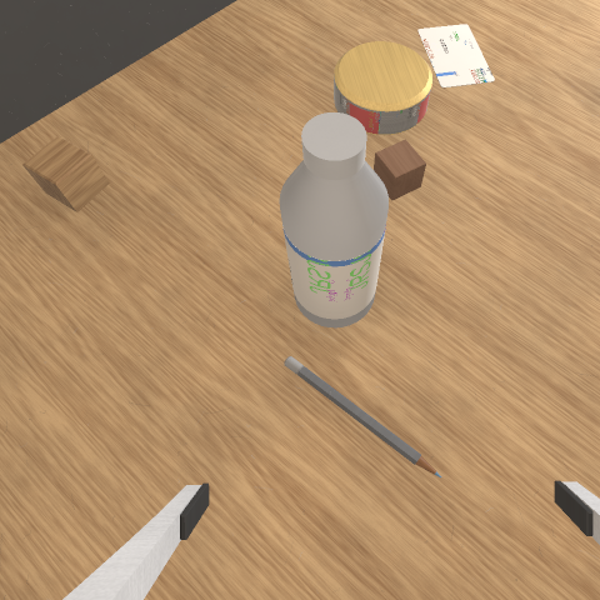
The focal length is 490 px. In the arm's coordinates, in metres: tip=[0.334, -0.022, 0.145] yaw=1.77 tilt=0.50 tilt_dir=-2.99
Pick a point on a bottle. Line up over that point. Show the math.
Bottle: at (334, 223)
Spot straight below the gripper: (360, 519)
Offset right in the picture ≈ -0.016 m
Offset up in the picture ≈ 0.131 m
Picture right, in the arm's axes = (cos(yaw), sin(yaw)) = (cos(1.77), sin(1.77)) = (-0.198, 0.980)
Picture up, in the arm's axes = (-sin(yaw), cos(yaw)) = (-0.980, -0.198)
Move = offset right × picture right + offset up × picture up = -0.016 × (-0.198, 0.980) + 0.131 × (-0.980, -0.198) = (-0.125, -0.042) m
Goal = tip + move = (0.334, -0.022) + (-0.125, -0.042) = (0.209, -0.064) m
Distance to move = √((-0.125)² + (-0.042)²) = 0.132 m
Lined up before moving (within 0.02 m)? 0.132 ≥ 0.02, so no
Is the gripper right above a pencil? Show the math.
Pencil: at (359, 415)
Spot straight below the gripper: (360, 519)
Offset right in the picture ≈ 0.000 m
Offset up in the picture ≈ 0.060 m
Picture right, in the arm's axes = (cos(yaw), sin(yaw)) = (cos(1.77), sin(1.77)) = (-0.198, 0.980)
Picture up, in the arm's axes = (-sin(yaw), cos(yaw)) = (-0.980, -0.198)
Move = offset right × picture right + offset up × picture up = 0.000 × (-0.198, 0.980) + 0.060 × (-0.980, -0.198) = (-0.059, -0.012) m
Goal = tip + move = (0.334, -0.022) + (-0.059, -0.012) = (0.275, -0.034) m
Distance to move = √((-0.059)² + (-0.012)²) = 0.060 m
Lined up (within 0.02 m)? 0.060 ≥ 0.02, so no
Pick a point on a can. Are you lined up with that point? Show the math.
Can: at (383, 86)
Spot straight below the gripper: (360, 519)
Offset right in the picture ≈ 0.021 m
Offset up in the picture ≈ 0.328 m
Picture right, in the arm's axes = (cos(yaw), sin(yaw)) = (cos(1.77), sin(1.77)) = (-0.198, 0.980)
Picture up, in the arm's axes = (-sin(yaw), cos(yaw)) = (-0.980, -0.198)
Move = offset right × picture right + offset up × picture up = 0.021 × (-0.198, 0.980) + 0.328 × (-0.980, -0.198) = (-0.326, -0.044) m
Goal = tip + move = (0.334, -0.022) + (-0.326, -0.044) = (0.008, -0.066) m
Distance to move = √((-0.326)² + (-0.044)²) = 0.329 m
Lined up (within 0.02 m)? 0.329 ≥ 0.02, so no
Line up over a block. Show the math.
Block: at (66, 173)
Spot straight below the gripper: (360, 519)
Offset right in the picture ≈ -0.213 m
Offset up in the picture ≈ 0.231 m
Picture right, in the arm's axes = (cos(yaw), sin(yaw)) = (cos(1.77), sin(1.77)) = (-0.198, 0.980)
Picture up, in the arm's axes = (-sin(yaw), cos(yaw)) = (-0.980, -0.198)
Move = offset right × picture right + offset up × picture up = -0.213 × (-0.198, 0.980) + 0.231 × (-0.980, -0.198) = (-0.184, -0.254) m
Goal = tip + move = (0.334, -0.022) + (-0.184, -0.254) = (0.150, -0.276) m
Distance to move = √((-0.184)² + (-0.254)²) = 0.314 m
Lined up before moving (within 0.02 m)? 0.314 ≥ 0.02, so no
